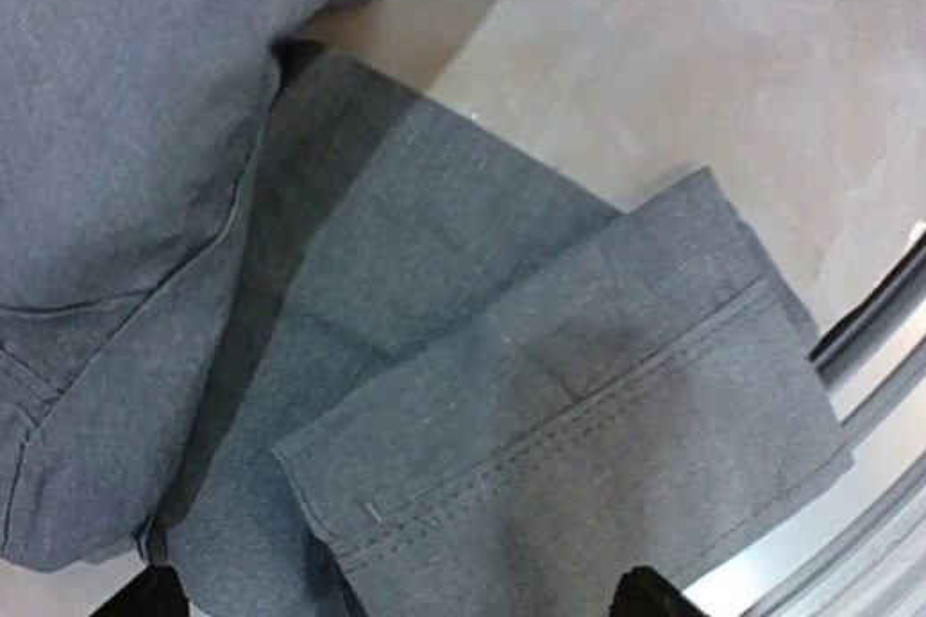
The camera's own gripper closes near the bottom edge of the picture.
Operator: Sideways move to line up with the grey cloth @ (x=52, y=65), please. Use centimetres. Use signs: + is right.
Robot: -9.9
Operator: How far ahead along the tool axis is the grey cloth @ (x=52, y=65) from the TCP (centimetres)?
Robot: 9.8
